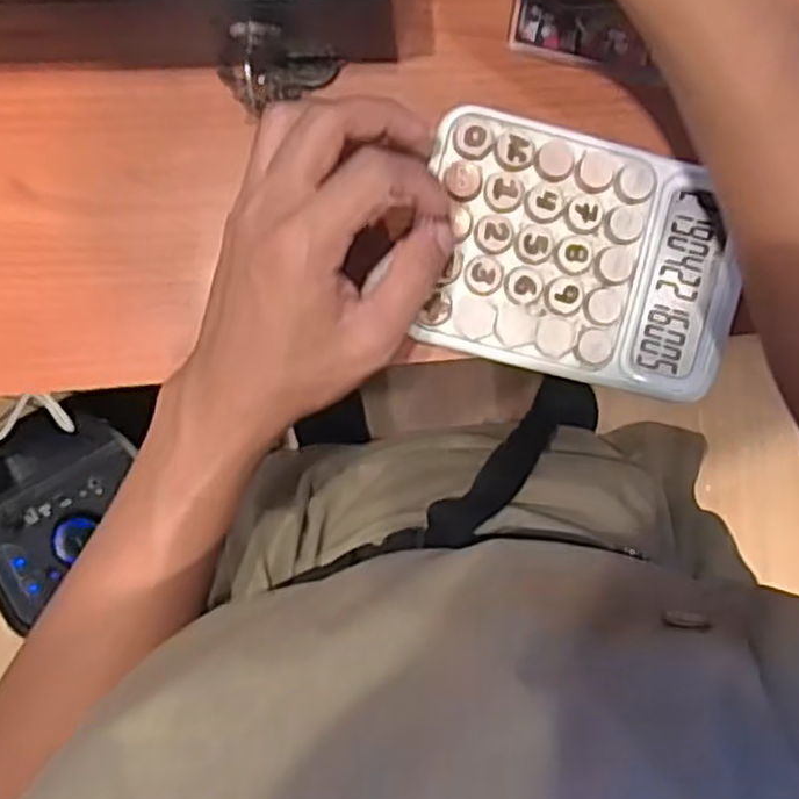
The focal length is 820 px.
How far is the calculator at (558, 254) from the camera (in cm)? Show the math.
Opposite edges: (452, 225), (740, 294)
Physical span ≈ 13.8 cm
Span in pixels = sqrt((740 - 452)^2 + (294 - 225)^2) = 296 px
Distance = focal length * physical span / span in pixels = 820 * 13.8 / 296 = 38.2 cm
